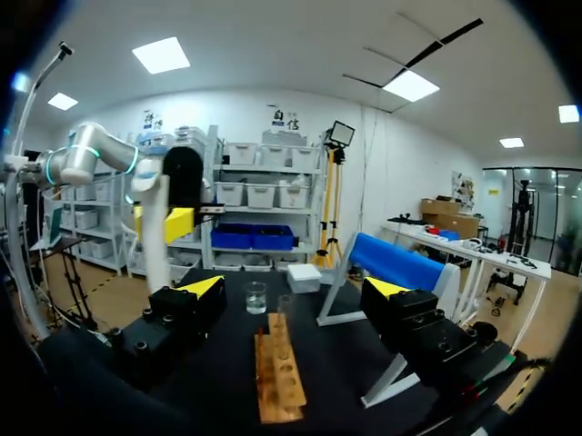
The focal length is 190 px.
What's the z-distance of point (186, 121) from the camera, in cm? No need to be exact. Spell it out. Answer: Two hundred fourteen centimetres.
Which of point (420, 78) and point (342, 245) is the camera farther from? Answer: Point (342, 245).
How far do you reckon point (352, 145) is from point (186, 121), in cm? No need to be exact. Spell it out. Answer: Two hundred forty centimetres.
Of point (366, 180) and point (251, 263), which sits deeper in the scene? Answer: Point (366, 180).
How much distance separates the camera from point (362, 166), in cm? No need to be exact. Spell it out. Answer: Two hundred sixty-four centimetres.
